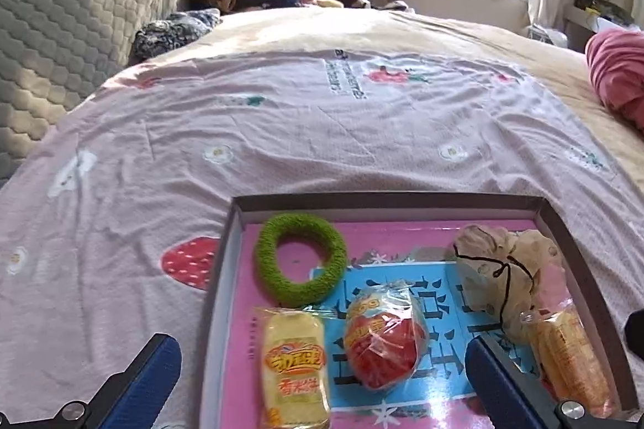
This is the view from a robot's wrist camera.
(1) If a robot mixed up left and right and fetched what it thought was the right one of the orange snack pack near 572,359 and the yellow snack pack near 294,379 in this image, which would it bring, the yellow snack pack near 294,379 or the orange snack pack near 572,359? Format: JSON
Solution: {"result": "the yellow snack pack"}
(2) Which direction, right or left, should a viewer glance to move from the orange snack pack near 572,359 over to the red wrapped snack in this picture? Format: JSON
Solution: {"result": "left"}
